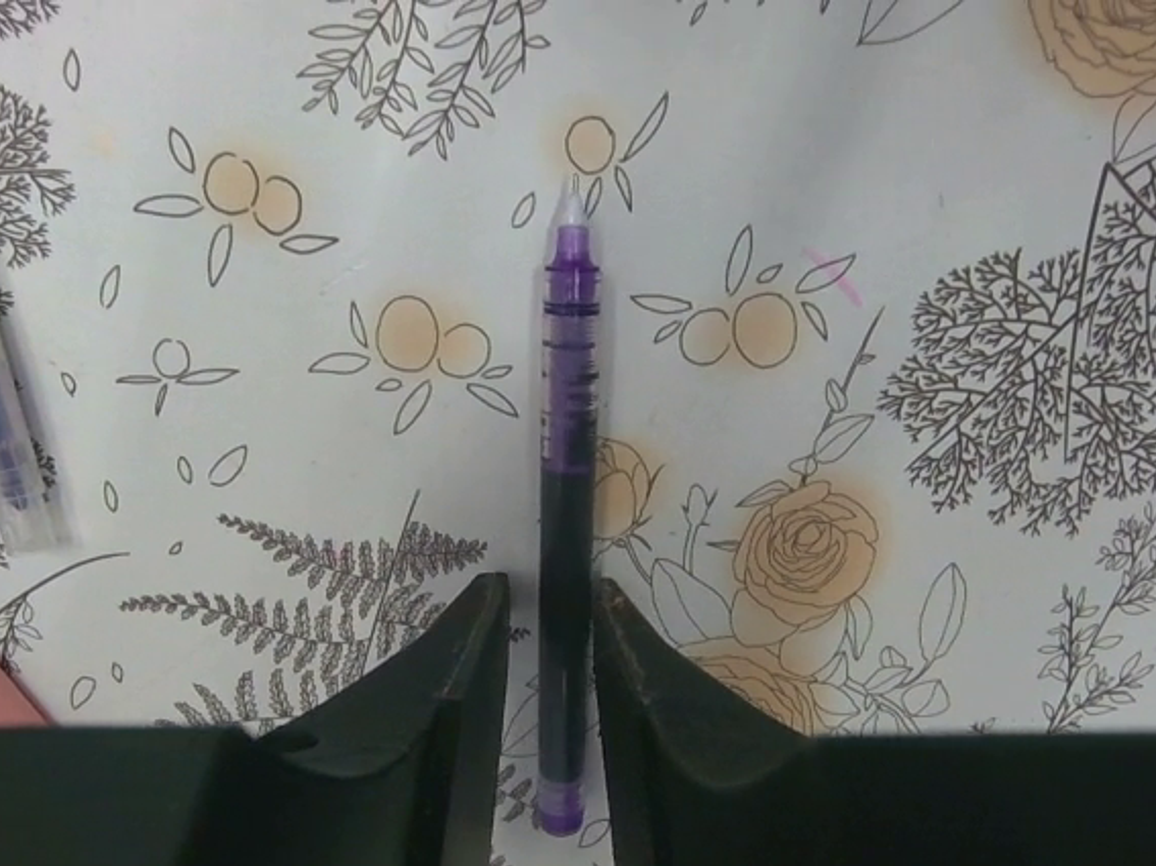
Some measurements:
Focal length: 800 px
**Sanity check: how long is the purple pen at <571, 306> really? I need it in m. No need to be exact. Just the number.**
0.12

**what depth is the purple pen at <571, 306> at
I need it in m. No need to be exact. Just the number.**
0.13

